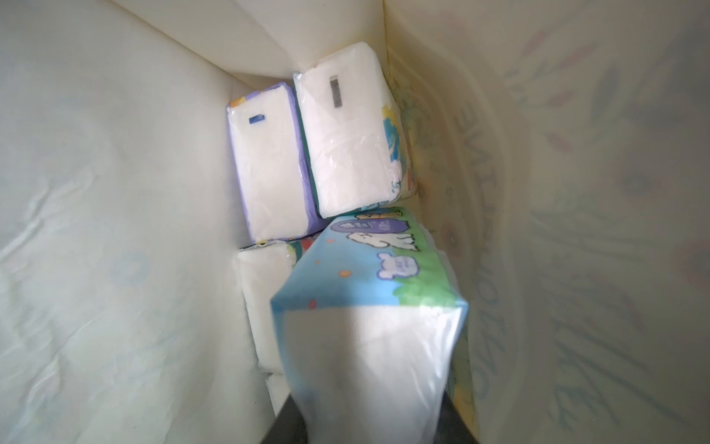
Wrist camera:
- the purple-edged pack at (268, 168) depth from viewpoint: 16.9 centimeters
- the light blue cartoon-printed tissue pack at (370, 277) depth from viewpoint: 6.7 centimeters
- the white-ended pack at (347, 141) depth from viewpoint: 15.8 centimeters
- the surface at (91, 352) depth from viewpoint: 11.2 centimeters
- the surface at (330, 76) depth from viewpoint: 15.5 centimeters
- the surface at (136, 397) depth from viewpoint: 12.8 centimeters
